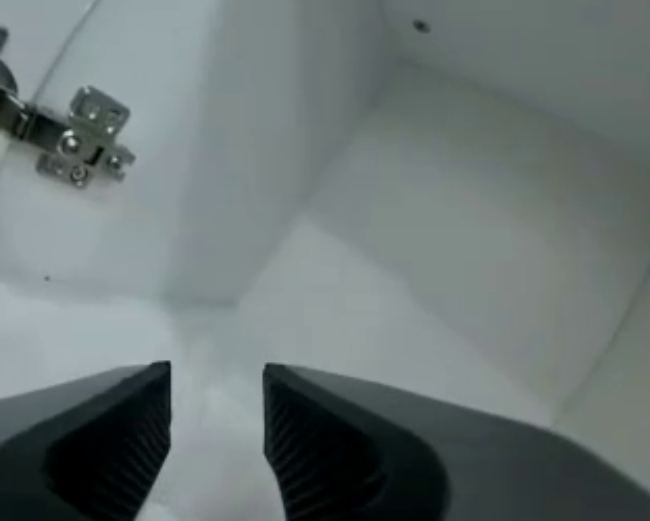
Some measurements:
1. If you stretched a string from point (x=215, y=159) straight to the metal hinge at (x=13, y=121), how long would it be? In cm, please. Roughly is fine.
12
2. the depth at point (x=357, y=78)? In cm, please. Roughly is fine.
25
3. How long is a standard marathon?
A standard marathon is about 42.195 kilometres long.
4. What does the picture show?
Two dark gripper fingers point into an empty white cabinet-like space with a metal hinge on the left.
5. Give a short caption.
Gripper inside a white cabinet
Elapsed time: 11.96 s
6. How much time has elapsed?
The elapsed time is 11.96 s.
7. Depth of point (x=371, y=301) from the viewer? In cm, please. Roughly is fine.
27
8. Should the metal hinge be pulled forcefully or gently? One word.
Gently
